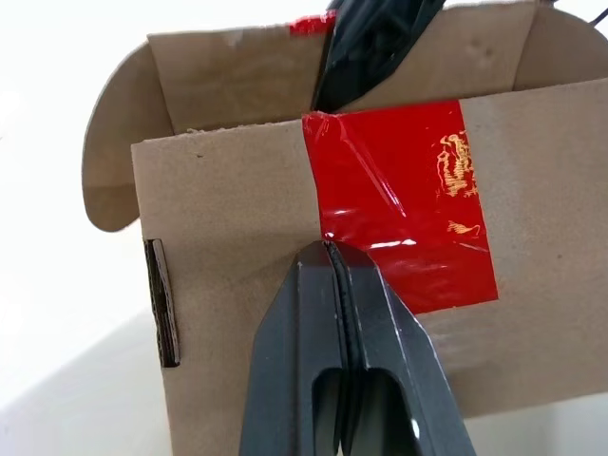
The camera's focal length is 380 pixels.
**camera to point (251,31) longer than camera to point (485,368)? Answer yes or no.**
Yes

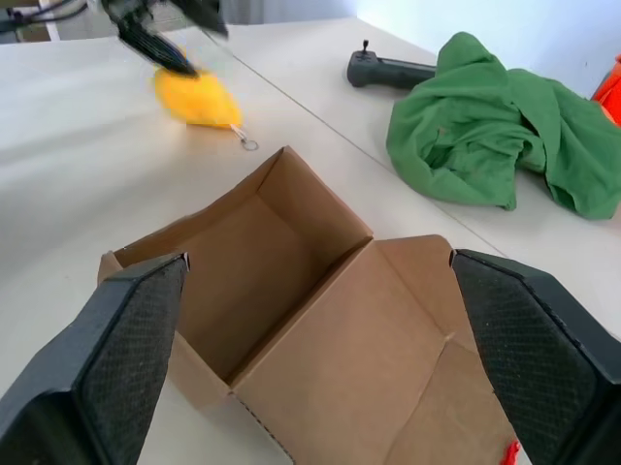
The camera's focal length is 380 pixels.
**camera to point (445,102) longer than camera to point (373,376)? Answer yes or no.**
Yes

